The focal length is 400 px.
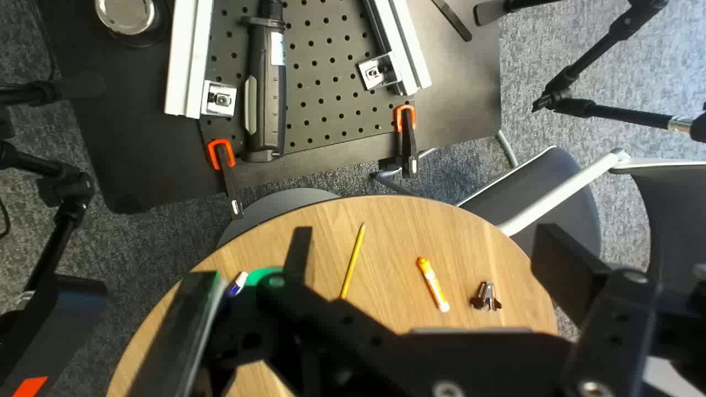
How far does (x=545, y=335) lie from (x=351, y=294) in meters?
0.636

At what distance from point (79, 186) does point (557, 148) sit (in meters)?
1.123

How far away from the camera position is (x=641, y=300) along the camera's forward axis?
106mm

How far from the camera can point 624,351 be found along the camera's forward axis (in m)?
0.081

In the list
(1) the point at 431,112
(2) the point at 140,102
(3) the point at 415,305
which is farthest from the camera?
(3) the point at 415,305

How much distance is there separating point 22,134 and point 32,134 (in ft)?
0.081

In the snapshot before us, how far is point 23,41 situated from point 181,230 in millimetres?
652

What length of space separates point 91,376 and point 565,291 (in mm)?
1609

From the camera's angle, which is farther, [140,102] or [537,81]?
[537,81]

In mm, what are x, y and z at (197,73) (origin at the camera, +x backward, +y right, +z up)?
(-520, -201, 163)

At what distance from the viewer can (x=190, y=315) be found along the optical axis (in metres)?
0.099

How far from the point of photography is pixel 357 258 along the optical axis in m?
0.705

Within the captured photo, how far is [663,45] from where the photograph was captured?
1685 mm

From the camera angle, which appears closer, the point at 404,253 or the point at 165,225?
the point at 404,253

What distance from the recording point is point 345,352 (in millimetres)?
82

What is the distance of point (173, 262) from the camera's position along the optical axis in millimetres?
1314

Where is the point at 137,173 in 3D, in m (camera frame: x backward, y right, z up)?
(-0.546, -0.292, 0.036)

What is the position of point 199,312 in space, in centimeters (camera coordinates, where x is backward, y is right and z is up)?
(-10.0, -3.8, -2.8)

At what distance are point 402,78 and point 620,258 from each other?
1.828 metres

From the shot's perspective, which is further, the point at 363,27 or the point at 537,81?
the point at 537,81

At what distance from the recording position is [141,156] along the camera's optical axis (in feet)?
1.779

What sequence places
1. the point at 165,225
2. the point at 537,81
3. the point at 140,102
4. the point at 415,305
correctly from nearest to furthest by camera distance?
the point at 140,102 → the point at 415,305 → the point at 165,225 → the point at 537,81

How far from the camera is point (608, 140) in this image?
5.628ft
